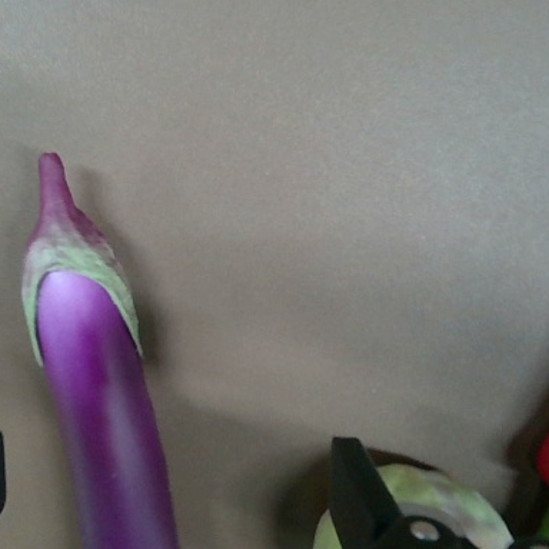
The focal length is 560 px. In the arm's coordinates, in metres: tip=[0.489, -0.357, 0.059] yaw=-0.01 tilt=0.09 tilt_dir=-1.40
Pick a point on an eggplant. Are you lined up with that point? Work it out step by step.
Eggplant: pixel (99, 382)
Going straight down, the gripper lands at: (175, 378)
Gap right in the image ≈ -0.025 m
Gap up in the image ≈ 0.014 m
Image right, in the arm's axes = (cos(yaw), sin(yaw)) = (cos(-0.01), sin(-0.01)) = (1.000, -0.010)
Image up, in the arm's axes = (-sin(yaw), cos(yaw)) = (0.010, 1.000)
Move = gap right × image right + gap up × image up = -0.025 × (1.000, -0.010) + 0.014 × (0.010, 1.000) = (-0.025, 0.014) m
Target = tip + move = (0.489, -0.357) + (-0.025, 0.014) = (0.464, -0.343) m
Distance to move = √((-0.025)² + 0.014²) = 0.029 m
Lined up (within 0.02 m)? 0.029 ≥ 0.02, so no
